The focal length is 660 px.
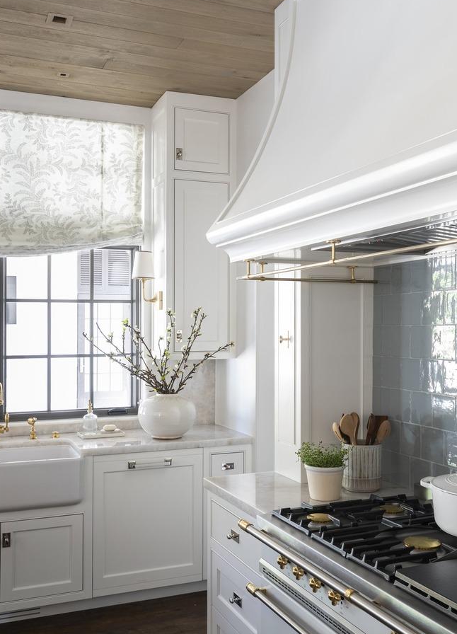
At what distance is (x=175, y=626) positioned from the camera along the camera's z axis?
126 inches

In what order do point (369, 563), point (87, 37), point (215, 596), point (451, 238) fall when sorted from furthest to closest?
1. point (87, 37)
2. point (215, 596)
3. point (451, 238)
4. point (369, 563)

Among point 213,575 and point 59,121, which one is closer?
point 213,575

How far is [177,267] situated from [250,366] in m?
0.71

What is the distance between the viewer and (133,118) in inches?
163

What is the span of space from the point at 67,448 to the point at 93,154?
1762 millimetres

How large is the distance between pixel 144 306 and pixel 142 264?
0.39 meters

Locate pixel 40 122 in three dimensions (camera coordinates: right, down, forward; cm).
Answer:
(-110, -114, 391)

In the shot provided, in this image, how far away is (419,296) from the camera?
2.32 m

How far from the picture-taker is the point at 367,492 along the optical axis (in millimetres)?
2293

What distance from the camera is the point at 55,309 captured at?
4.08 m

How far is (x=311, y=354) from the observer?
98.6 inches

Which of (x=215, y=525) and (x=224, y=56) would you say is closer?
(x=215, y=525)

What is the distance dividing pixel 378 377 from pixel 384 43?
1.26m

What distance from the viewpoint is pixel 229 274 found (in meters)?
3.94

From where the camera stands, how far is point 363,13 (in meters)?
1.88

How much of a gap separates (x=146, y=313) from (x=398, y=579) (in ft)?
9.55

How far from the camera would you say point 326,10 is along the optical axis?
6.87 feet

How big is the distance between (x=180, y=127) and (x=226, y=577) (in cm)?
252

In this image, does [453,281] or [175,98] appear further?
[175,98]

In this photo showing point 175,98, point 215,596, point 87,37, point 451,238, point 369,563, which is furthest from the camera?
point 175,98

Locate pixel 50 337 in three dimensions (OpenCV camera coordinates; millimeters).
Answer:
(-1094, 125, 4063)

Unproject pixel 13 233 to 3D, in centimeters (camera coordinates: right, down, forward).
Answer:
(-124, -48, 382)
